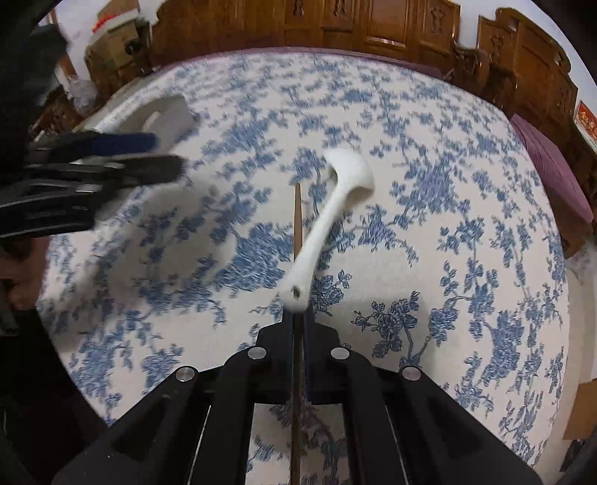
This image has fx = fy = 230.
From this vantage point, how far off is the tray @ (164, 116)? Approx. 22.7cm.
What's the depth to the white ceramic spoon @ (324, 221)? Approx. 15.7cm.
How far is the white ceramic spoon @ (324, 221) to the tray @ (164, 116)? Approx. 25.9cm.
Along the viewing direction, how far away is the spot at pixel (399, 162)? Approx. 21.9cm.
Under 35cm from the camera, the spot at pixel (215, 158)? Yes.
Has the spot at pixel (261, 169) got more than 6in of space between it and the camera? Yes.
